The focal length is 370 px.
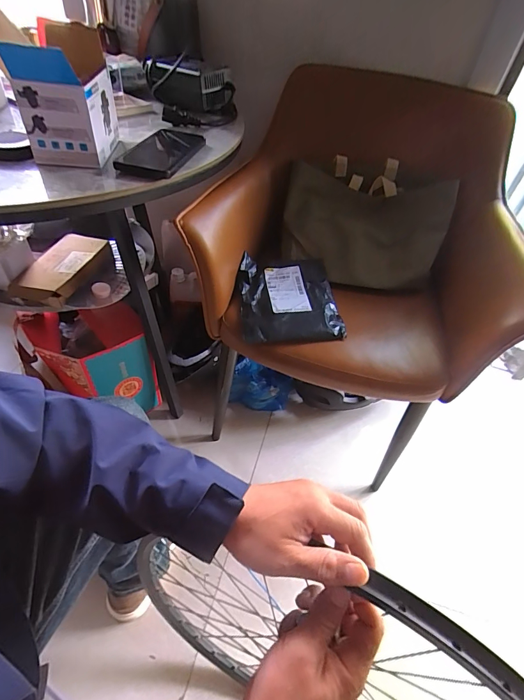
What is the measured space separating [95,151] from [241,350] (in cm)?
38.1

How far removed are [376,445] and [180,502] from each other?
0.81m

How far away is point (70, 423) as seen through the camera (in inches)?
13.44

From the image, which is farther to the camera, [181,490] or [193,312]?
[193,312]

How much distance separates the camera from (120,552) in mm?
559

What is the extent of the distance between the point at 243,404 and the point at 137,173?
71.5 centimetres

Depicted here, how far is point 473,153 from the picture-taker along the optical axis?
71.5cm

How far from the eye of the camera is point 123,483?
1.072 ft

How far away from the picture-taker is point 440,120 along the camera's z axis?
701 mm

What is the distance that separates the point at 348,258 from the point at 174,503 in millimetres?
624

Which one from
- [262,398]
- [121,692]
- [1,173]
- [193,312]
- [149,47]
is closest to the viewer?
[1,173]

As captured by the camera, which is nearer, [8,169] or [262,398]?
[8,169]

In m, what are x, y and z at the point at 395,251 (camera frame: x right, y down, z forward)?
(0.283, -0.208, 0.777)

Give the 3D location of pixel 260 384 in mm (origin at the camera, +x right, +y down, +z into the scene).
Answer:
(-4, 97, 1016)

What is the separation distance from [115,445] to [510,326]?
0.57m

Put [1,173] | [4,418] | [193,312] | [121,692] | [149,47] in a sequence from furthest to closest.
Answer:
[193,312] → [149,47] → [121,692] → [1,173] → [4,418]

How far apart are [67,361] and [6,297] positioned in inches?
6.59

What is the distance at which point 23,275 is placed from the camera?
71.6 centimetres

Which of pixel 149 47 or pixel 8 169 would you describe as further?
pixel 149 47

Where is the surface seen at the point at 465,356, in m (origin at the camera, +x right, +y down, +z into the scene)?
(0.344, 0.010, 0.619)

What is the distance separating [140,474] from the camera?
33.1cm

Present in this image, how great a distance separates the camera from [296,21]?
0.81 m

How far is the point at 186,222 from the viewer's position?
59.3 centimetres
